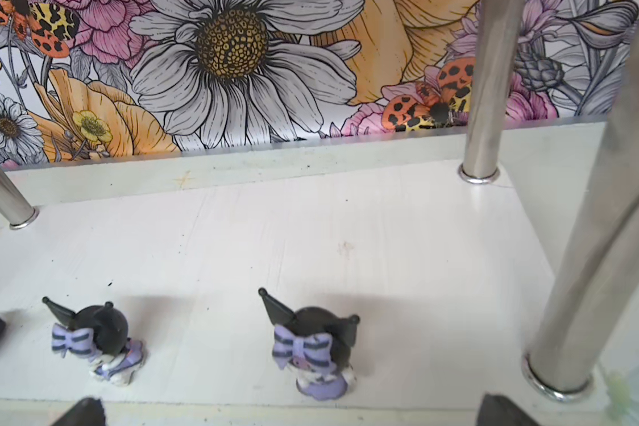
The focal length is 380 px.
| forward end effector travel left to the figurine seen at (92, 333) | 10.4 cm. |
| the figurine seen at (92, 333) left-right relation to gripper | Left. |
